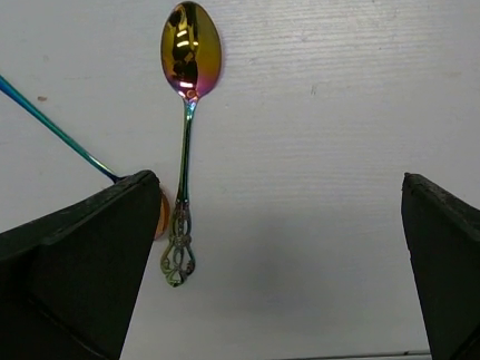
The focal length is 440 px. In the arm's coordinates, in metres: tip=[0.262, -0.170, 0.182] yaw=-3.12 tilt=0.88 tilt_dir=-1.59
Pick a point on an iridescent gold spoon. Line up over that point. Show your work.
Iridescent gold spoon: at (188, 74)
Going straight down, the gripper lands at: (276, 153)
Gap right in the picture ≈ -0.060 m
Gap up in the picture ≈ 0.056 m
Picture right, in the arm's axes = (cos(yaw), sin(yaw)) = (cos(-3.12), sin(-3.12)) = (-1.000, -0.022)
Picture up, in the arm's axes = (-sin(yaw), cos(yaw)) = (0.022, -1.000)
Move = gap right × picture right + gap up × picture up = -0.060 × (-1.000, -0.022) + 0.056 × (0.022, -1.000) = (0.061, -0.055) m
Target = tip + move = (0.262, -0.170) + (0.061, -0.055) = (0.323, -0.225) m
Distance to move = √(0.061² + (-0.055)²) = 0.082 m
Lined up to begin with (within 0.02 m)? 0.082 ≥ 0.02, so no
